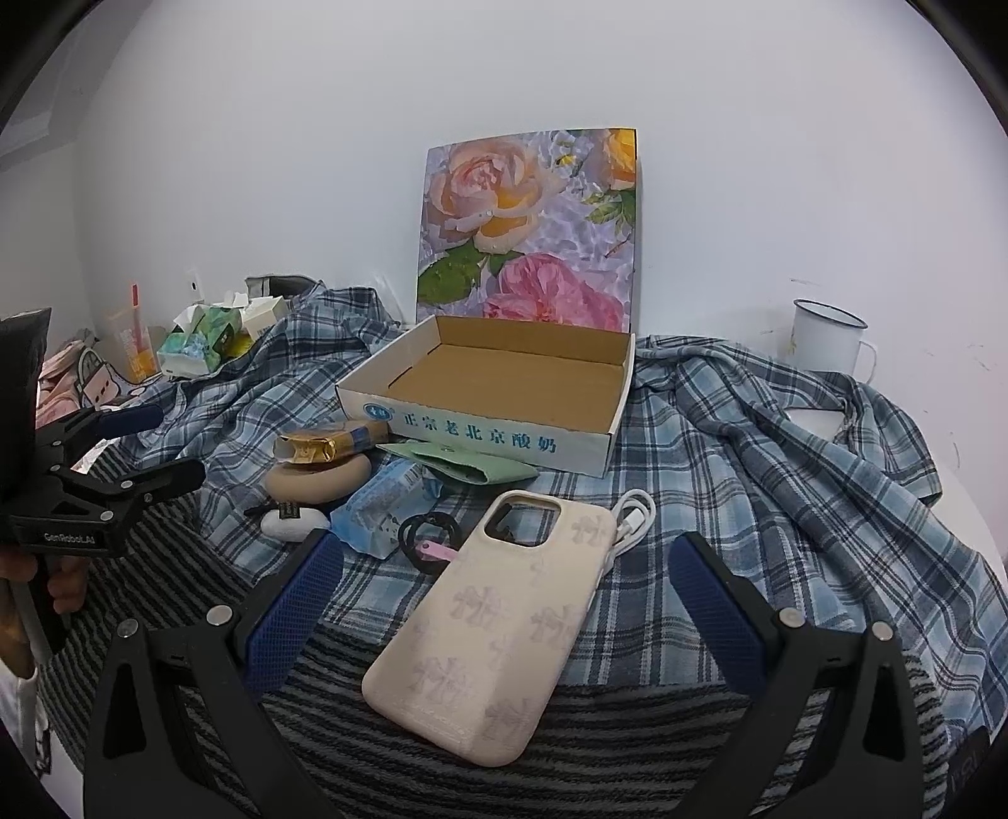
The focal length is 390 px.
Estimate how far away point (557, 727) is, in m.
0.12
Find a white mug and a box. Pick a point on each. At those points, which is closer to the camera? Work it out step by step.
White mug: pixel (827, 334), depth ≈ 31.3 cm
Box: pixel (537, 394), depth ≈ 36.7 cm
Depths: 31.3 < 36.7
Answer: white mug
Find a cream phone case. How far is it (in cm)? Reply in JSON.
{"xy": [467, 675], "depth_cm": 12.7}
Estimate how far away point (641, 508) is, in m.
0.22
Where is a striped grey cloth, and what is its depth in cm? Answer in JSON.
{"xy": [323, 717], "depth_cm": 11.4}
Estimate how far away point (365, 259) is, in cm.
62.5
